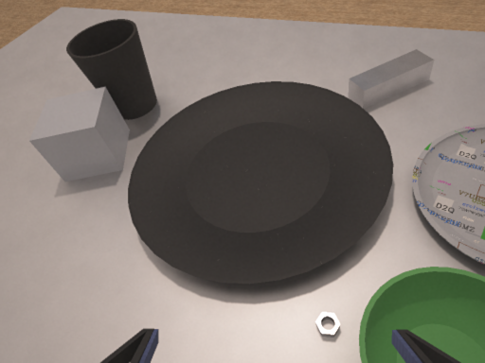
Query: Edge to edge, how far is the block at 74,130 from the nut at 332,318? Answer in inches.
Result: 9.2 inches
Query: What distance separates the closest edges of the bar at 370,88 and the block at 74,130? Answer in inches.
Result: 9.3 inches
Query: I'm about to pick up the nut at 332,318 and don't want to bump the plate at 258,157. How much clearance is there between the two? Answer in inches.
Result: 1.0 inches
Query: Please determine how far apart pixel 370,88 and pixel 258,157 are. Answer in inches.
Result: 4.9 inches
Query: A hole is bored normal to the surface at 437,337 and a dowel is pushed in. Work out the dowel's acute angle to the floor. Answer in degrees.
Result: 90 deg
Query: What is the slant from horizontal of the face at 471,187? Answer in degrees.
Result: 0 deg
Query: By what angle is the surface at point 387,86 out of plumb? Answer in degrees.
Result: 1 deg
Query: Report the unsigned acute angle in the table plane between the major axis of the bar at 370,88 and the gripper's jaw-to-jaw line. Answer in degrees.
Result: 24 deg
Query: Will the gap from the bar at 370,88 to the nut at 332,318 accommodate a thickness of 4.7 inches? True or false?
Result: true
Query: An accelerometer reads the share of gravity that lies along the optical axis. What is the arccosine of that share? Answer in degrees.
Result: 41 deg
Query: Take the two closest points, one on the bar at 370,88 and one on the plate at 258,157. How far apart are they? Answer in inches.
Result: 0.5 inches
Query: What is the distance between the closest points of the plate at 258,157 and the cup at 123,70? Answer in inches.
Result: 2.0 inches
